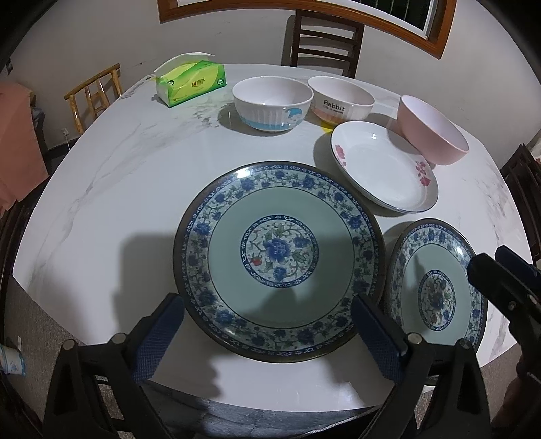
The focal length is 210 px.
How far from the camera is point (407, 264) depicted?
184 millimetres

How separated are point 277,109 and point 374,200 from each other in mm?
156

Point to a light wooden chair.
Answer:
(94,91)

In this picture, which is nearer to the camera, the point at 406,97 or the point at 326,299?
the point at 326,299

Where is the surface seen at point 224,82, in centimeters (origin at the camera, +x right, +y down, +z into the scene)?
(-9.1, -32.6, 35.2)

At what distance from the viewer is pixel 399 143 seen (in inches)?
10.27

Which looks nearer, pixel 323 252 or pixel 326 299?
pixel 326 299

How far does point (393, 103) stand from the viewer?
0.385 metres

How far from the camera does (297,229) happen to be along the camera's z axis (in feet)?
0.667

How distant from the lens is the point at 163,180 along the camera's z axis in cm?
23.7

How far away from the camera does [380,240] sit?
7.13 inches

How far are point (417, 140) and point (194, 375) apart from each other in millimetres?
407

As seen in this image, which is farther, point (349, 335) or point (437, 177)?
point (437, 177)

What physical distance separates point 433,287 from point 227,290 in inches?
8.87

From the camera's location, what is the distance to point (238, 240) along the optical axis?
0.642ft

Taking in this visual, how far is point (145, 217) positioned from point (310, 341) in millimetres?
214

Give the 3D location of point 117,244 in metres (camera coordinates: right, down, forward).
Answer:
(-0.173, 0.013, 0.195)

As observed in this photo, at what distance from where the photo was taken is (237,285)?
17.6 cm
